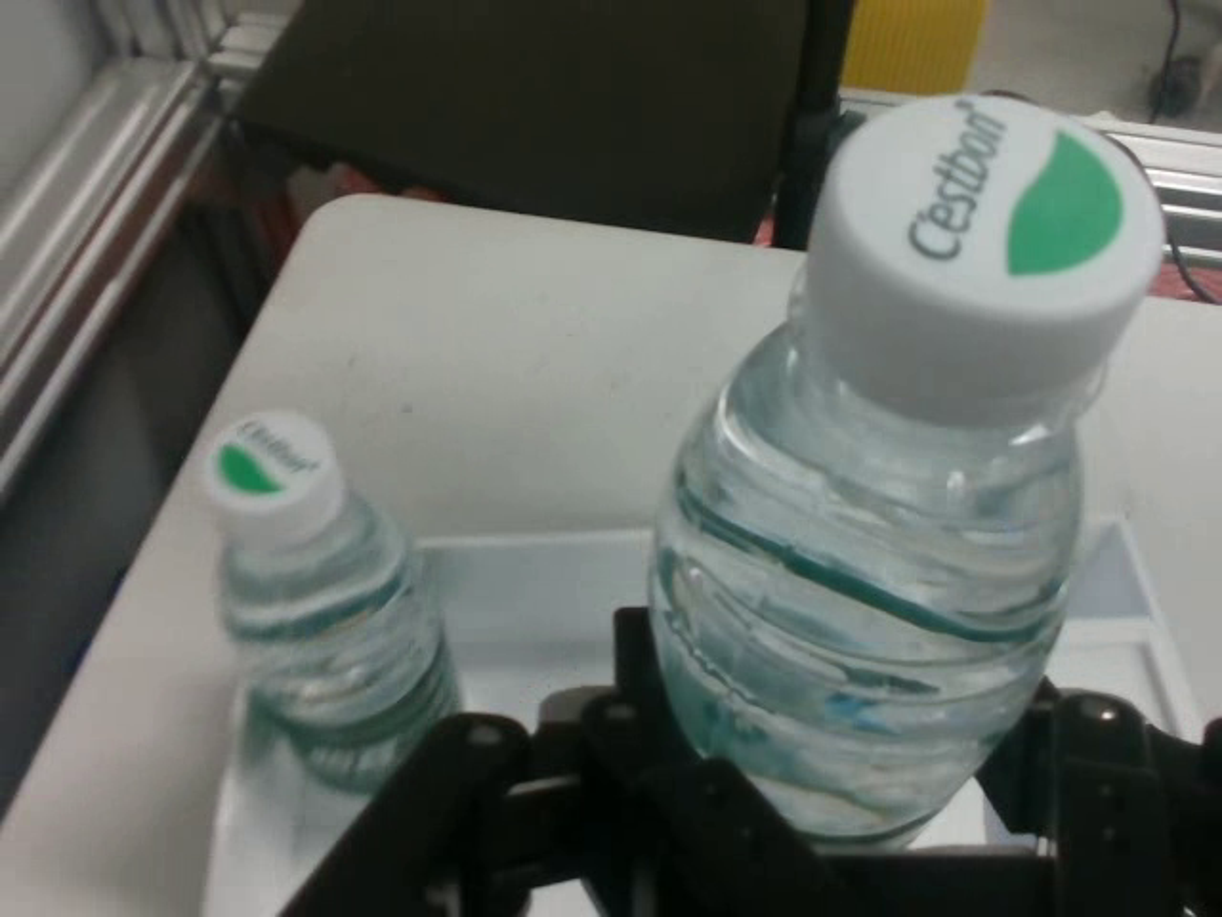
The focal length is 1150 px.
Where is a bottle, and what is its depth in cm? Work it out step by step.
Position in the image: (329, 612)
Edge pixels: (229, 632), (420, 565)
Size in pixels = √((420 - 229)² + (632 - 565)²) = 202 px
Physical size ≈ 5.4 cm
Distance from the camera = focal length · physical size / size in pixels = 1150 · 5.4 / 202 = 30.7 cm
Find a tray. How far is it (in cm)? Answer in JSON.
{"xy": [531, 600], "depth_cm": 43.9}
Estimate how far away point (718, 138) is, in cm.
65.0
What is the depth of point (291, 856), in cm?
38.6
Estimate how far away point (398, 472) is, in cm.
50.3
